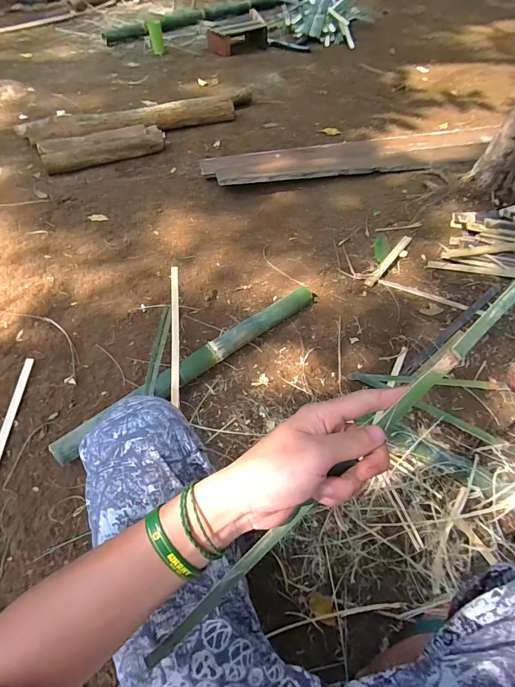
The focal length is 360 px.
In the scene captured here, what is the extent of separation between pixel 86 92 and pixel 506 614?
2.629m

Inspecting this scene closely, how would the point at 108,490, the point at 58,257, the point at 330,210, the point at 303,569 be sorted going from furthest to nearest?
1. the point at 330,210
2. the point at 58,257
3. the point at 303,569
4. the point at 108,490

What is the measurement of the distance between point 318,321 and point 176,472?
740 millimetres

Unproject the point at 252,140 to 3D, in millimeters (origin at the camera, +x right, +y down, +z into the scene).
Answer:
(-23, -947, 1700)

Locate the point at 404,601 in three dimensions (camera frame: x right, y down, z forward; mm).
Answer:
(276, 485, 685)

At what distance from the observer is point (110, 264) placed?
3.920ft

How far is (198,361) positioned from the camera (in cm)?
90.5

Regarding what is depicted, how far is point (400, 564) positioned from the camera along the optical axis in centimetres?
72.0

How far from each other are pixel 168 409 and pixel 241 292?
0.756m

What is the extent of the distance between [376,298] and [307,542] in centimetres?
68.5

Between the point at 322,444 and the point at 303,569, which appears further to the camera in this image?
the point at 303,569

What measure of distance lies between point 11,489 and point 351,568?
726 millimetres

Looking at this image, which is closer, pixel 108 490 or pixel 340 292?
pixel 108 490

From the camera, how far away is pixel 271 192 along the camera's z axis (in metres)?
1.439

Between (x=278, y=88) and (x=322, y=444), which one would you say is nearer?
(x=322, y=444)

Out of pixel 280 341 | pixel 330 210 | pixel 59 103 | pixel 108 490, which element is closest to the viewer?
pixel 108 490

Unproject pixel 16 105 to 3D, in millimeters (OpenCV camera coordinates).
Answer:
(-1243, -1226, 1876)

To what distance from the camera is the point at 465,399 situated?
2.995 ft

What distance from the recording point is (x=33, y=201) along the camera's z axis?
138.1 centimetres

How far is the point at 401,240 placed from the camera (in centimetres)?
120.2

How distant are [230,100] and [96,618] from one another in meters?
2.070

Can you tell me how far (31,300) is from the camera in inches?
42.91

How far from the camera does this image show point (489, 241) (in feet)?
3.595
